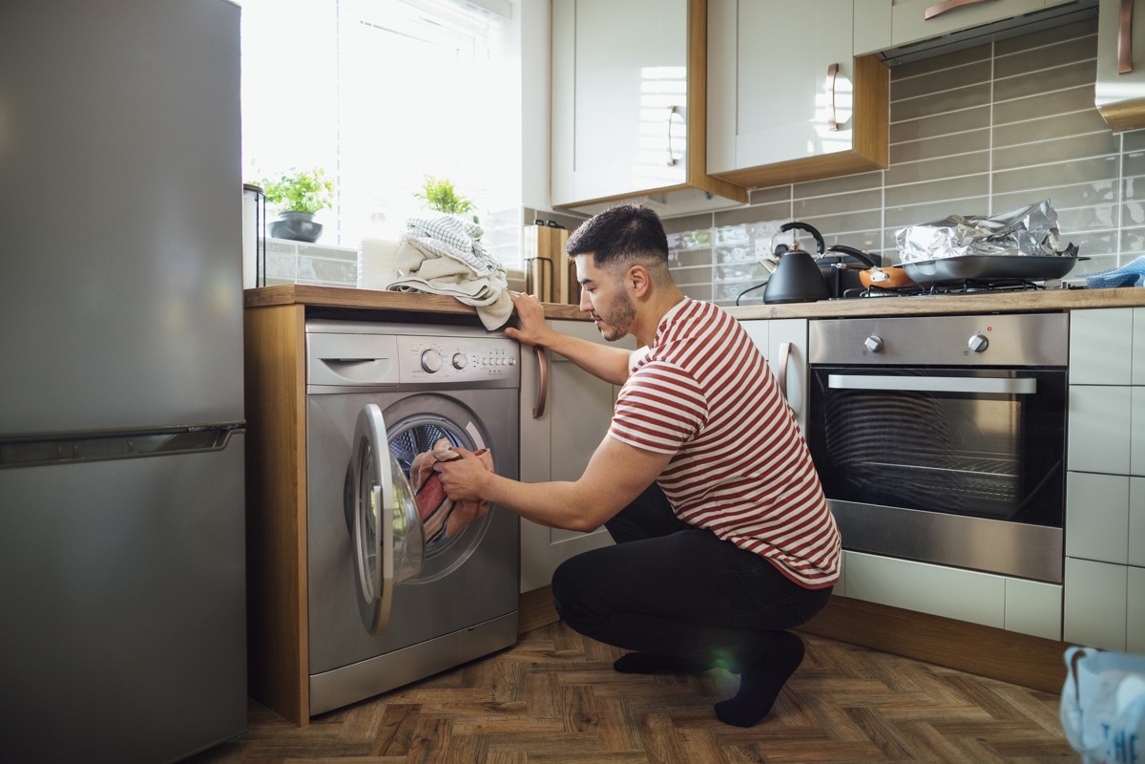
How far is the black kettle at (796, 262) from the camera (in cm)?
222.3
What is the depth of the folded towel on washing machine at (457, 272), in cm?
185.3
